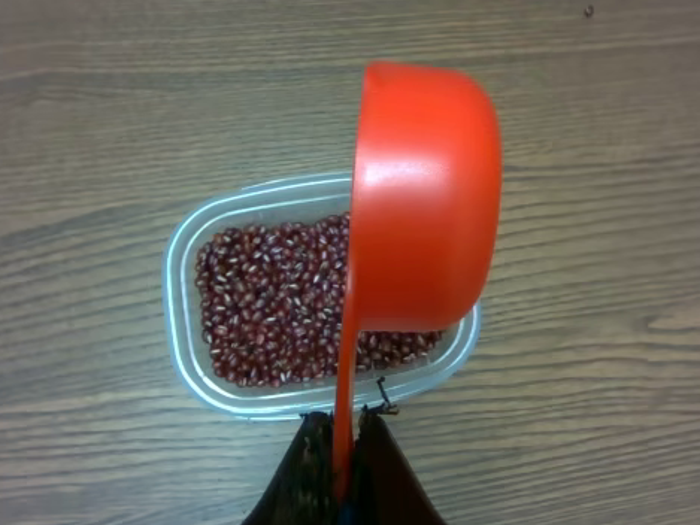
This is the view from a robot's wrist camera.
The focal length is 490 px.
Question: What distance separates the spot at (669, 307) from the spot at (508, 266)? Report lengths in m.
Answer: 0.117m

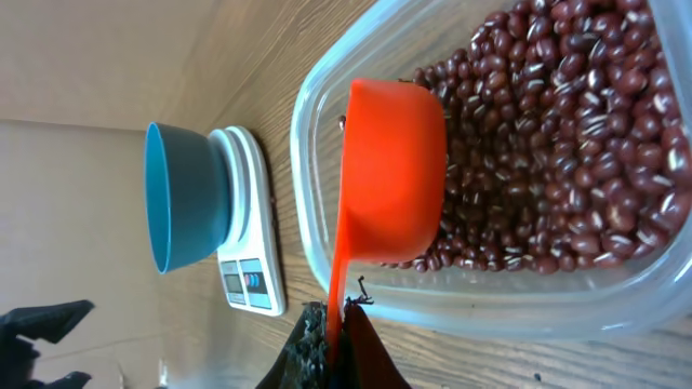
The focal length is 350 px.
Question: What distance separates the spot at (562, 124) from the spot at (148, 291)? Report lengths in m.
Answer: 1.170m

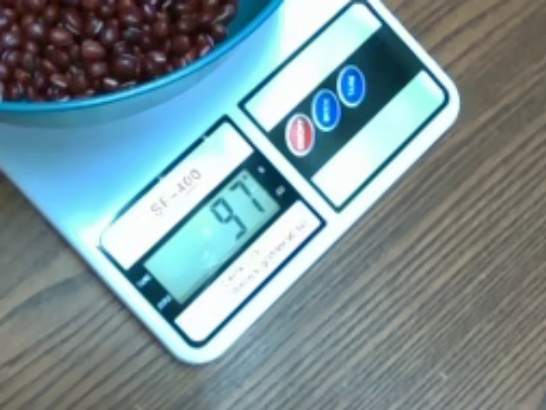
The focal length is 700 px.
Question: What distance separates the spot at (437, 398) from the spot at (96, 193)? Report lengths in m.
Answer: 0.151m

